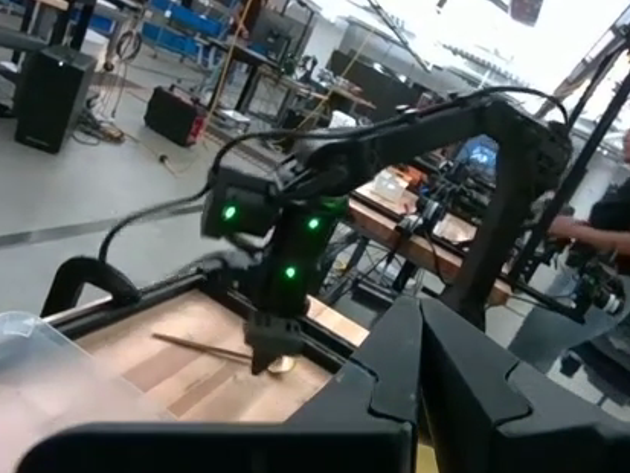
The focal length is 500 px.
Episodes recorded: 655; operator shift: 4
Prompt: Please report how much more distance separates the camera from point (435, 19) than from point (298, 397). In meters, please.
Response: 4.47 m

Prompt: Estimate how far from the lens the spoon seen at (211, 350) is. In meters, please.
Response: 0.63 m

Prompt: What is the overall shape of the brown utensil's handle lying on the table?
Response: Long, thin and straight

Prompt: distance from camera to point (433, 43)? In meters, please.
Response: 5.14 m

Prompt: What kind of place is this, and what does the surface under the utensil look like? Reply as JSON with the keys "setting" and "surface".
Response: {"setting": "robotics lab or workshop", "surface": "light wood tabletop with a black frame"}

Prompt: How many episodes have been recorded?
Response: 655 episodes have been recorded.

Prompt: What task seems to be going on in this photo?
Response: A robot arm seems to be reaching for a wooden-handled utensil on the table.

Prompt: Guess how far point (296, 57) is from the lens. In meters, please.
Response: 5.58 m

